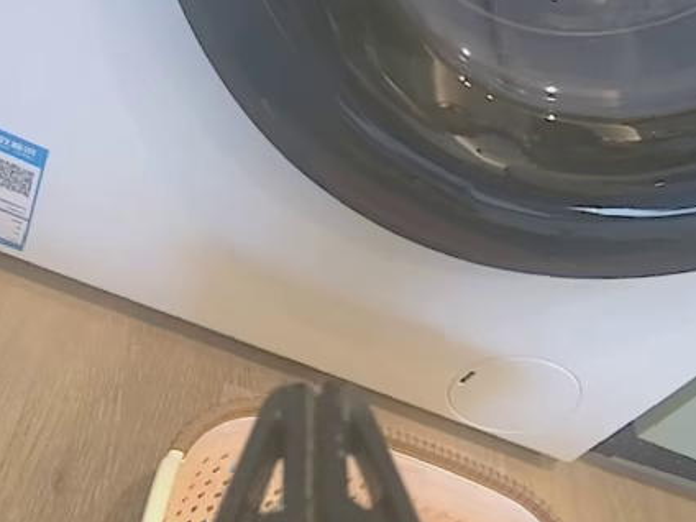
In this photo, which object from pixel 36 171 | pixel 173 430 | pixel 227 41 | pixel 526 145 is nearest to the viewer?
pixel 227 41

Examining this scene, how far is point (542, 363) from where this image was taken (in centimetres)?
65.7

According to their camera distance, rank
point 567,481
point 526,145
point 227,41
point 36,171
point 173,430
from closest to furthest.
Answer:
point 227,41 < point 526,145 < point 36,171 < point 173,430 < point 567,481

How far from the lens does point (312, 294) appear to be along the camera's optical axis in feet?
2.032

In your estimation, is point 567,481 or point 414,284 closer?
point 414,284

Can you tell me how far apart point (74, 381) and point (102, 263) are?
0.093 metres

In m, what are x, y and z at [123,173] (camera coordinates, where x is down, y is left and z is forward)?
(-0.059, 0.153, 0.548)

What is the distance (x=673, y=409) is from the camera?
71.1 centimetres

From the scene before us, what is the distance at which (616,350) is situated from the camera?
63.8 cm

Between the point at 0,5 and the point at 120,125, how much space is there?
0.097 m

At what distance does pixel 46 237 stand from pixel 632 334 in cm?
45.4

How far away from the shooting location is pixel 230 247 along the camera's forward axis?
590 millimetres

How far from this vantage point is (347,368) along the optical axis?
2.239ft

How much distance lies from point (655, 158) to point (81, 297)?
450mm

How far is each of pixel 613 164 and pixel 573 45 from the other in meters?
0.074

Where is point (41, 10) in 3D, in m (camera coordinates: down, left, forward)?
(-0.145, 0.177, 0.468)

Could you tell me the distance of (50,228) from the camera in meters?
0.594

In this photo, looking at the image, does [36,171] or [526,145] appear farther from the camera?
[36,171]

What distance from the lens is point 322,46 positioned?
0.445m

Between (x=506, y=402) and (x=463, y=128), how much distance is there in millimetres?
309

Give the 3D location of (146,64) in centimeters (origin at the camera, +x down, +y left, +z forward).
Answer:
(-11.7, 12.1, 48.6)

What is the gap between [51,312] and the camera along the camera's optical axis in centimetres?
63.7

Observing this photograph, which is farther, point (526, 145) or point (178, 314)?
point (178, 314)
